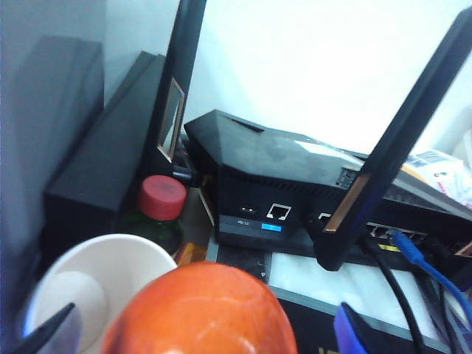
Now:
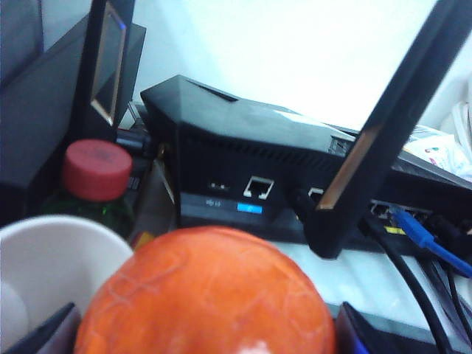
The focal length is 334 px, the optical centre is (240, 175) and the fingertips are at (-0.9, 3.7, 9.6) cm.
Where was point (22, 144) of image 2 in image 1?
[109, 178]
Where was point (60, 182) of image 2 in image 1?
[136, 205]
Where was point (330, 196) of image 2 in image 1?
[333, 222]
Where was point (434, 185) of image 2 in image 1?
[428, 213]
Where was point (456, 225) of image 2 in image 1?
[450, 246]
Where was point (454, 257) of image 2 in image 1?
[438, 274]
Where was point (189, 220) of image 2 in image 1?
[224, 235]
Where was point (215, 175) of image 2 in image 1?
[245, 202]
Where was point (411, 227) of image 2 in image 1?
[405, 247]
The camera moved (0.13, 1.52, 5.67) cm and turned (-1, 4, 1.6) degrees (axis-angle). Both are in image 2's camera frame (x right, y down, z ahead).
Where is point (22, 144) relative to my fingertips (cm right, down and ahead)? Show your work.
Match in image 1: (109, 178)
Lens distortion: small
Without the rotation = (109, 178) rotated by (1, -4, -1.6) degrees = (81, 176)
Parallax in x = 81 − 22 = 59 px
Pixels from centre = 81 − 240 = -159 px
Depth = (focal length × move right − pixels from centre × move ahead) / parallax = (334 × 0.13 − (-159) × 5.67) / 59 = (43.42 − (-901.53)) / 59 = 944.95 / 59 = 16.0 cm
Right of the camera = (x − centre x) × depth / focal length = (22 − 240) × 16.0 / 334 = -10.4 cm
Down from the camera = (y − centre y) × depth / focal length = (144 − 175) × 16.0 / 334 = -1.5 cm
From the fingertips = (right, down, depth) − fingertips = (-10.4, -1.5, 16.0) − (-0.9, 3.7, 9.6) = (-9.5, -5.2, 6.4) cm
If I closed now, would that point be between the fingertips? no
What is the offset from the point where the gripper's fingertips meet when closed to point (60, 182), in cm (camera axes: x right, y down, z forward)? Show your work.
Match in image 1: (136, 205)
Lens distortion: small
Without the rotation = (136, 205) rotated by (1, -4, -1.6) degrees = (111, 203)
Parallax in x = 111 − 60 = 51 px
Pixels from centre = 111 − 240 = -129 px
Depth = (focal length × move right − pixels from centre × move ahead) / parallax = (334 × 0.13 − (-129) × 5.67) / 51 = (43.42 − (-731.43)) / 51 = 774.85 / 51 = 15.2 cm
Right of the camera = (x − centre x) × depth / focal length = (60 − 240) × 15.2 / 334 = -8.2 cm
Down from the camera = (y − centre y) × depth / focal length = (182 − 175) × 15.2 / 334 = 0.3 cm
From the fingertips = (right, down, depth) − fingertips = (-8.2, 0.3, 15.2) − (-0.9, 3.7, 9.6) = (-7.3, -3.4, 5.6) cm
If I closed now, would that point be between the fingertips? no
